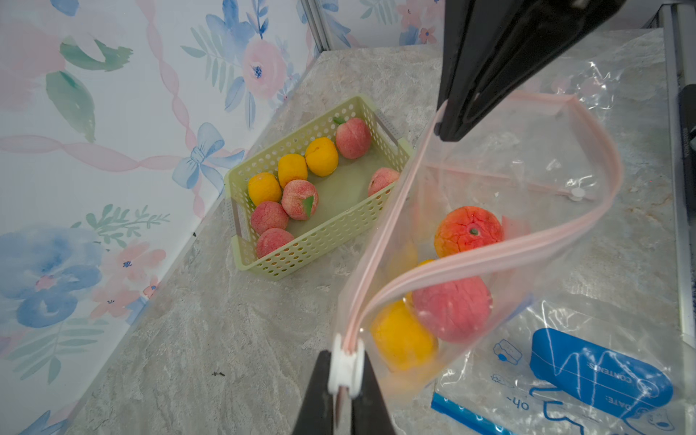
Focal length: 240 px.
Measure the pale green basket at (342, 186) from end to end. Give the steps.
True span ≈ 29.3 cm
Edges: (232, 238), (402, 137)
Span in pixels = √((402 - 232)² + (238 - 137)²) = 198 px
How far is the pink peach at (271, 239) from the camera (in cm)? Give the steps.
True span ≈ 5.4 cm
Edges: (256, 248), (287, 231)
Span in pixels = √((287 - 256)² + (248 - 231)²) = 35 px
Depth = focal length × true span / span in pixels = 240 × 5.4 / 35 = 37.0 cm
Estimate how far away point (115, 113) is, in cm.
40.4
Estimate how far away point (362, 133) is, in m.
0.437
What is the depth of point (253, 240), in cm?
41.0
